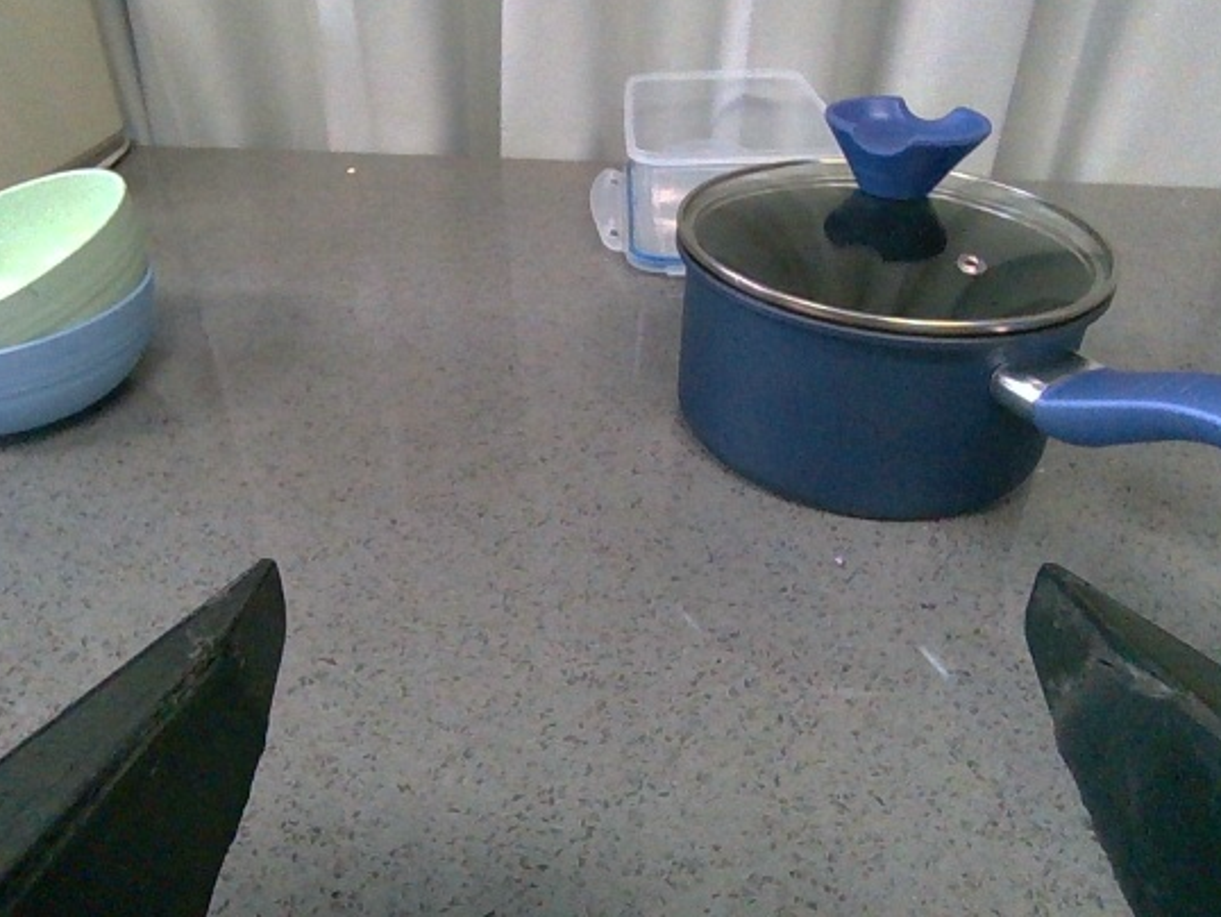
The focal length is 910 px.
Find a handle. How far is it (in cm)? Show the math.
Location: (897, 150)
Endpoints: (840, 147), (974, 147)
Apparent span = 974 − 840 = 134 px
Actual span ≈ 4.7 cm
Distance from the camera = focal length × actual span / apparent span = 910 × 4.7 / 134 = 31.9 cm
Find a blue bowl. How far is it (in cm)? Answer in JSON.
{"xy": [14, 389], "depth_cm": 35.6}
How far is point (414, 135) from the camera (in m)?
0.749
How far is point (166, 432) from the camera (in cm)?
39.9
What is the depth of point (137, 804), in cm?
7.1
